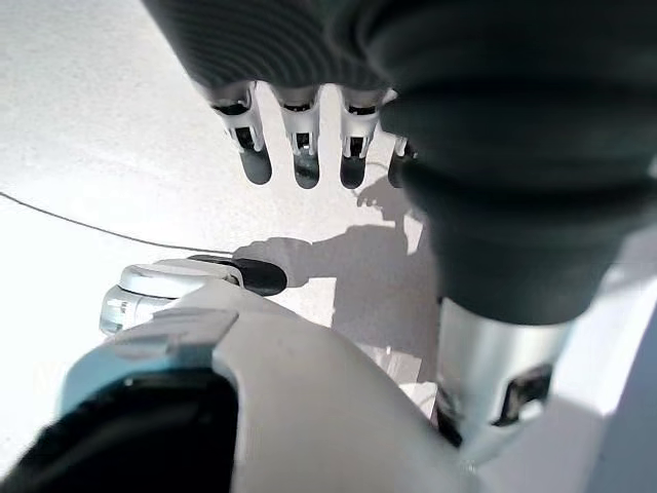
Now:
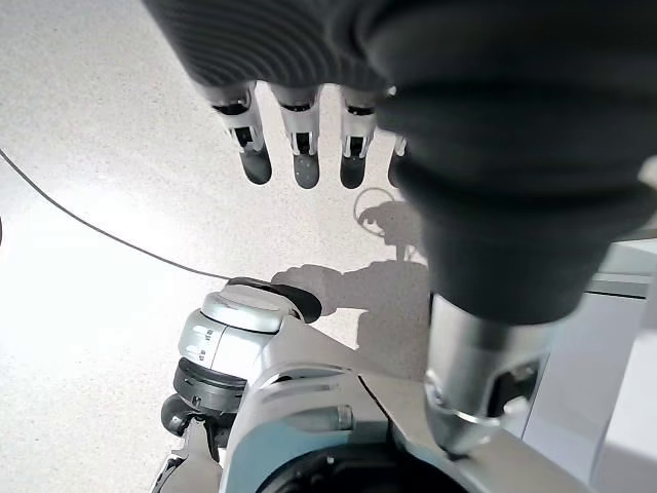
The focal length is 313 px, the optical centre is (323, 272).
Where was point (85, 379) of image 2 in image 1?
[48, 375]
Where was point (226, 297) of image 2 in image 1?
[146, 267]
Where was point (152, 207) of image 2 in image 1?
[89, 191]
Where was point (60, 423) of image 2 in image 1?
[29, 421]
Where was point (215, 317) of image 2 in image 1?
[131, 289]
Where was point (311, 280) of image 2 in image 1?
[274, 252]
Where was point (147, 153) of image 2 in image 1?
[75, 133]
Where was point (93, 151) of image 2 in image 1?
[17, 137]
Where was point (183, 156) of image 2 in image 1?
[114, 133]
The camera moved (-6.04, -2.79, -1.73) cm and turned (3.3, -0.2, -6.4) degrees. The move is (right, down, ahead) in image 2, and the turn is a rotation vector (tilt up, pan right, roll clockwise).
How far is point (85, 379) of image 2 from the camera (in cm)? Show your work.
Same point in image 1: (48, 375)
Lens distortion: small
With the camera's turn undone = (48, 375) rotated by (-3.3, 0.2, 6.4) degrees = (34, 363)
Parallax in x = 34 − 85 = -51 px
Pixels from centre = 34 − 323 = -289 px
Depth = (focal length × move right − pixels from centre × move ahead) / parallax = (313 × (-6.04) − (-289) × (-1.73)) / (-51) = (-1890.52 − 499.97) / (-51) = -2390.49 / (-51) = 46.9 cm
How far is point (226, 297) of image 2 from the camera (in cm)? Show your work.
Same point in image 1: (146, 267)
Lens distortion: small
With the camera's turn undone = (146, 267) rotated by (-3.3, 0.2, 6.4) degrees = (148, 265)
Parallax in x = 148 − 226 = -78 px
Pixels from centre = 148 − 323 = -175 px
Depth = (focal length × move right − pixels from centre × move ahead) / parallax = (313 × (-6.04) − (-175) × (-1.73)) / (-78) = (-1890.52 − 302.75) / (-78) = -2193.27 / (-78) = 28.1 cm
